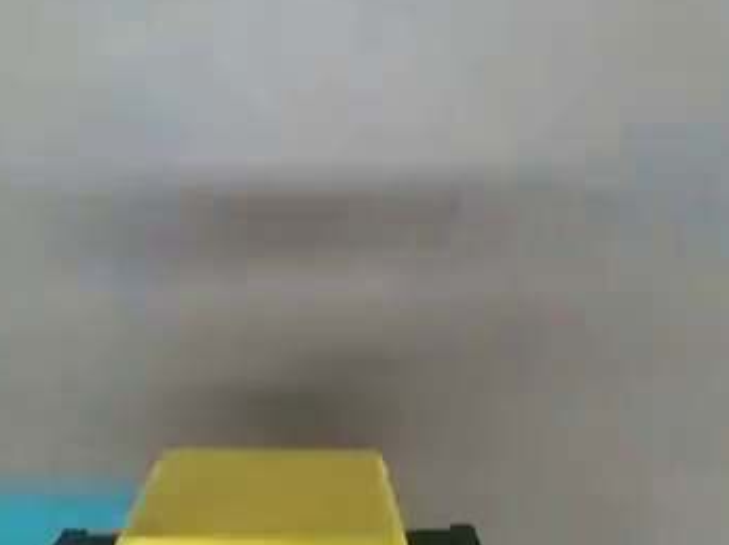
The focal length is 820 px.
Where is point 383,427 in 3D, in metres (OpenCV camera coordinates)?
(0.008, 0.064, 0.336)

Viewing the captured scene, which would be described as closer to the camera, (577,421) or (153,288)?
(153,288)

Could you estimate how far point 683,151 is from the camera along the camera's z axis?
1.067ft

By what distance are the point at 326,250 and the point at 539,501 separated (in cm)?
14.2

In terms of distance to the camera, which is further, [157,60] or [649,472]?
[649,472]

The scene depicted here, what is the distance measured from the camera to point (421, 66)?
0.309m

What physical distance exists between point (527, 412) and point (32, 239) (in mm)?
210

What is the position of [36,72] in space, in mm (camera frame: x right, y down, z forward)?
(-120, -73, 296)

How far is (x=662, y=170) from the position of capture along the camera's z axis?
32.6 cm

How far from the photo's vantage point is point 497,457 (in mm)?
343

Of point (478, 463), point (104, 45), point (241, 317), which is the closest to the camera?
point (104, 45)

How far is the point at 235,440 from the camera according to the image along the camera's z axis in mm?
332

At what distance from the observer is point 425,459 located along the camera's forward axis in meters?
0.340

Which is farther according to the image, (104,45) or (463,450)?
(463,450)

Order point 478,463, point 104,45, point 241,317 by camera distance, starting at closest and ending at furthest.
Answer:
point 104,45 < point 241,317 < point 478,463

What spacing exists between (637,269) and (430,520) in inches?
5.31

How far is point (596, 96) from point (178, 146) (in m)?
0.160

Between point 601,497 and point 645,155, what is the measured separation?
145mm

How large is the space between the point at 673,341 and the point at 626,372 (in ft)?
0.075

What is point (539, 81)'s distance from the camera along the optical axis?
1.032 feet

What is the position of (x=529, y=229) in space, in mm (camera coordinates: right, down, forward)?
(64, -17, 326)

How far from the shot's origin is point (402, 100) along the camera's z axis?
1.020 ft

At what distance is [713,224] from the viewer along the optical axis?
1.091ft
